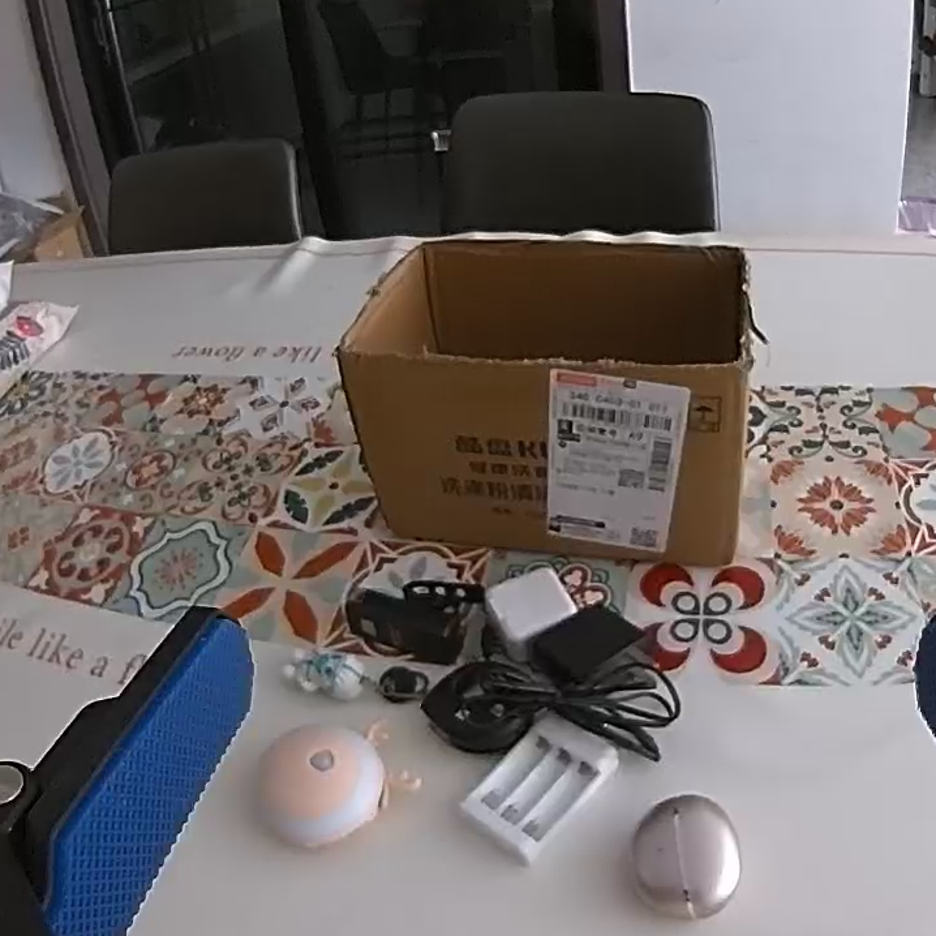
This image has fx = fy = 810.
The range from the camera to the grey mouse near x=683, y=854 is 316 mm.
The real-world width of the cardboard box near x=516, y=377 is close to 230 mm.
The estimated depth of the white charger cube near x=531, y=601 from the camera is 450 mm.
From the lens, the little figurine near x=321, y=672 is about 420 mm away.
